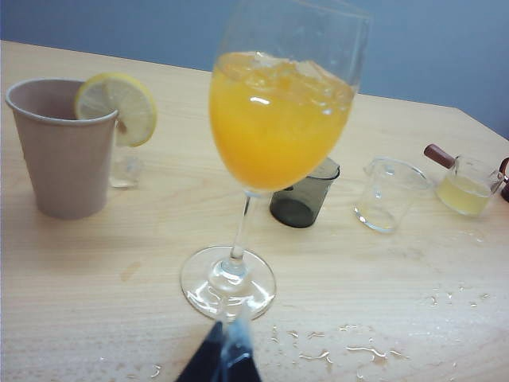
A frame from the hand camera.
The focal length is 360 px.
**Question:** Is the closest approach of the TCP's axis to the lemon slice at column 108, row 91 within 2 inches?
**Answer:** No

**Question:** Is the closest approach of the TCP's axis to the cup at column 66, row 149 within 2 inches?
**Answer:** No

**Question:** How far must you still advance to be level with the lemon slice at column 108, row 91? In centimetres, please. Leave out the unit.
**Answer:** 20.2

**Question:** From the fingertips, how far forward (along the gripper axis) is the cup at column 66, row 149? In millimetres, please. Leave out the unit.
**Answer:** 169

